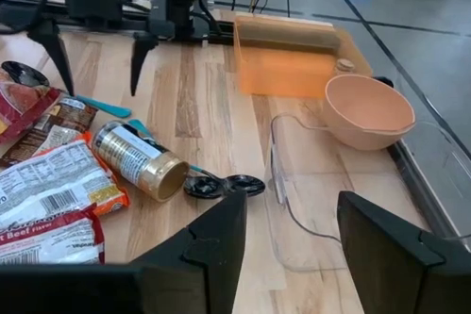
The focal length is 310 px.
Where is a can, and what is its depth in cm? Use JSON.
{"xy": [147, 164], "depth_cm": 35.7}
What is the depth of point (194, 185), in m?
0.389
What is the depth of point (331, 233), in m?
0.403
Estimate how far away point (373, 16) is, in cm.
324.7
